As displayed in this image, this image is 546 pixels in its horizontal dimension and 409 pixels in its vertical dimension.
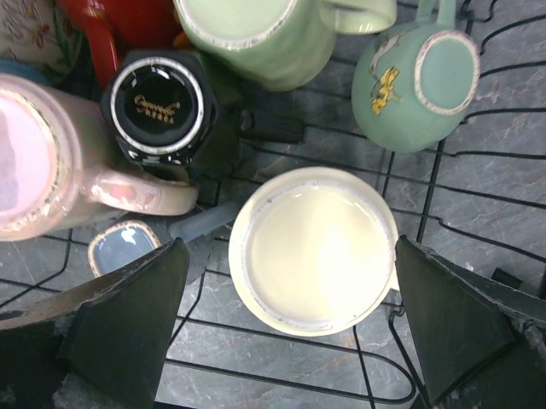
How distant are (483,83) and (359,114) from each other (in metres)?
0.12

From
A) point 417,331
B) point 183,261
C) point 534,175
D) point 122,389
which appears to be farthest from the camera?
point 534,175

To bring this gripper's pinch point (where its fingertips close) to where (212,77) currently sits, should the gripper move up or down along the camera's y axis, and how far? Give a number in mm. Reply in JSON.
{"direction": "up", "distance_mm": 83}

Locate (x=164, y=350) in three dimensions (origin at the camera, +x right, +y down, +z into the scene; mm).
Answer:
(-36, 49, 124)

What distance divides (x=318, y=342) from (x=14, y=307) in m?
0.28

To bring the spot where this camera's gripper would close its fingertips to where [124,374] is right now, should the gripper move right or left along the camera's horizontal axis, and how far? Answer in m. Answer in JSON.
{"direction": "left", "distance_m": 0.045}

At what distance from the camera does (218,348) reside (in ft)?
1.12

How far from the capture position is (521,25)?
292 millimetres

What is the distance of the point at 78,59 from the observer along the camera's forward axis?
1.006 feet

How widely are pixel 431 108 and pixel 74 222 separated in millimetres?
222

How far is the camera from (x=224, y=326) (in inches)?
13.28

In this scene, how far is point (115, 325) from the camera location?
9.2 centimetres

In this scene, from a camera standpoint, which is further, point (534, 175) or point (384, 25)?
point (534, 175)

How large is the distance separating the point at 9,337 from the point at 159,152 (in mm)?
138

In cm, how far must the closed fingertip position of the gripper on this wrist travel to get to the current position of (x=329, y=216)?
6.4

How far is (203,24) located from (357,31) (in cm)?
10.9

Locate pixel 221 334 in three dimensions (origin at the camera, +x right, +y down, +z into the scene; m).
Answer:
(-0.047, 0.119, 0.340)

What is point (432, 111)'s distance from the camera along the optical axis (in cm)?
21.9

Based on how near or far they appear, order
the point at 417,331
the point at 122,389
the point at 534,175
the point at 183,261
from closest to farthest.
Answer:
the point at 122,389
the point at 417,331
the point at 183,261
the point at 534,175

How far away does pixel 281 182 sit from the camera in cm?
20.7

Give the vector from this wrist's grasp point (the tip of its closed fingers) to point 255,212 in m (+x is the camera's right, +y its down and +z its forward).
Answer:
(-0.017, -0.013, 0.058)

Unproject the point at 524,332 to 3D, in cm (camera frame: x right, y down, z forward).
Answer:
(4.5, 2.3, 6.3)

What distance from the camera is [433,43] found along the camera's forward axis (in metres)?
0.21

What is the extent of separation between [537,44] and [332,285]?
0.888ft

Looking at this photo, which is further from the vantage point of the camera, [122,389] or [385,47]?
[385,47]

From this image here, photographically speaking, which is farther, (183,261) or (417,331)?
(183,261)

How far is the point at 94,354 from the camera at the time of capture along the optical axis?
0.272ft
